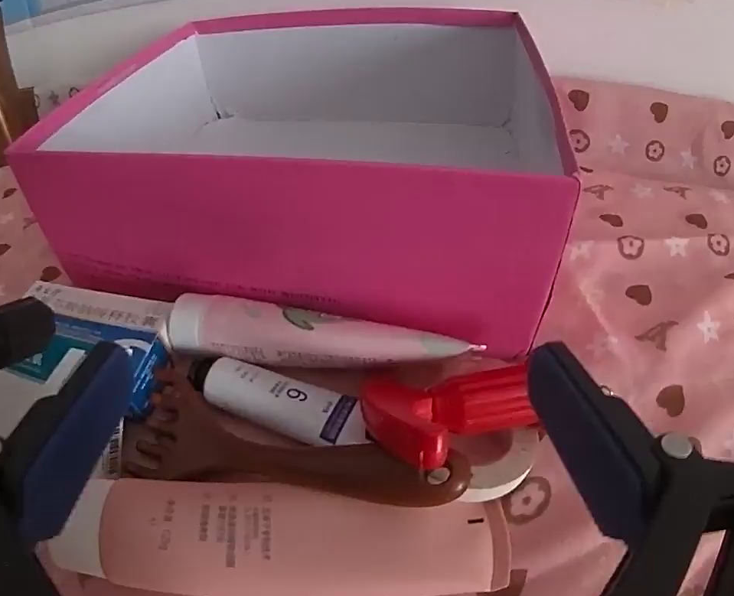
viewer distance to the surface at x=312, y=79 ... 14.9 inches
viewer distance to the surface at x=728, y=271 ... 9.8 inches
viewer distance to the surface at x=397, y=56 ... 13.7 inches
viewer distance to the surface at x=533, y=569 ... 6.1 inches
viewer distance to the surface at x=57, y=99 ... 17.7 inches
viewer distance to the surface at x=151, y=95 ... 12.9 inches
